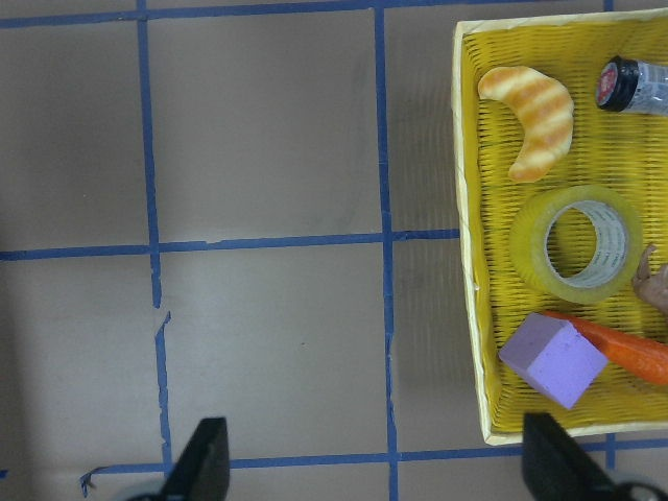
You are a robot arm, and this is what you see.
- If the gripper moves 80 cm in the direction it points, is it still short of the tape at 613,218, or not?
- No.
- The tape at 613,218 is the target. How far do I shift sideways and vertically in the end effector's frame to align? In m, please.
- Right: 0.249 m / up: 0.058 m.
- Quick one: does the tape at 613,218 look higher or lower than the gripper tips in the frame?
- Higher.
